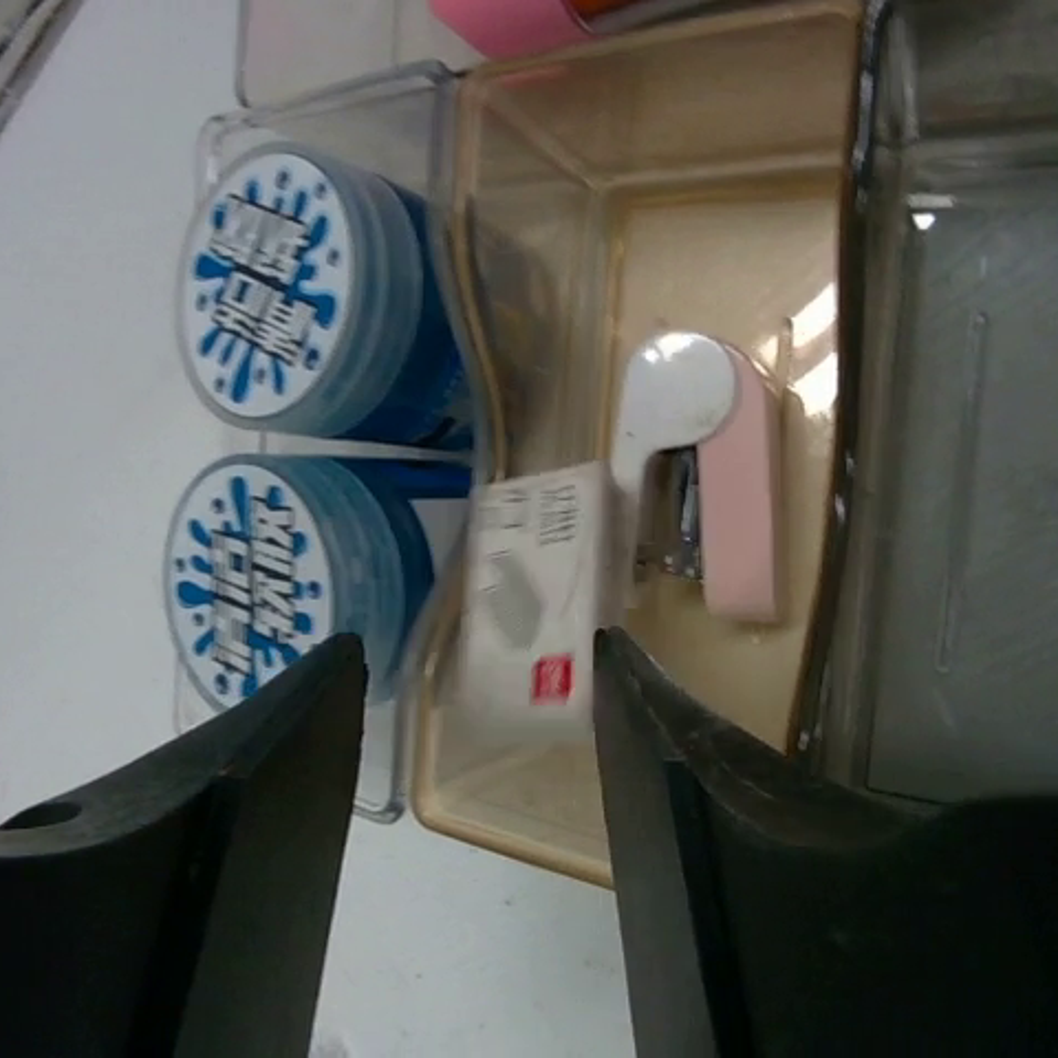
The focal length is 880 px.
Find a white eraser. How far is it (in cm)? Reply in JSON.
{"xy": [541, 589], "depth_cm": 18.0}
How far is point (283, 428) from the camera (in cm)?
19.4
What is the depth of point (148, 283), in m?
0.332
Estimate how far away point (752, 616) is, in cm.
19.5
